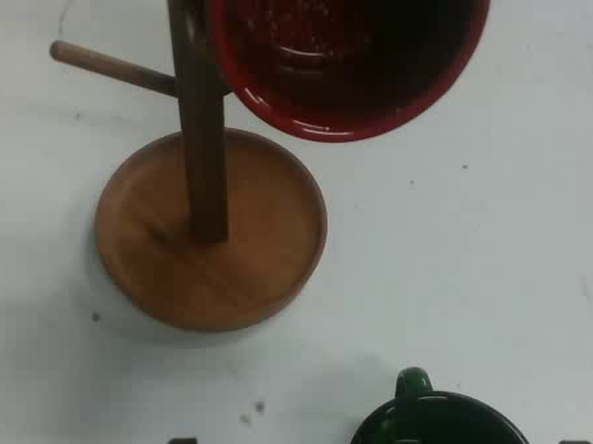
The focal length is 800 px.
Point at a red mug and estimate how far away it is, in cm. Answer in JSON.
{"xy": [330, 72], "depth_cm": 36.3}
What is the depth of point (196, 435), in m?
0.463
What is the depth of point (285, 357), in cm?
48.4
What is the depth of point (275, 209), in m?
0.514
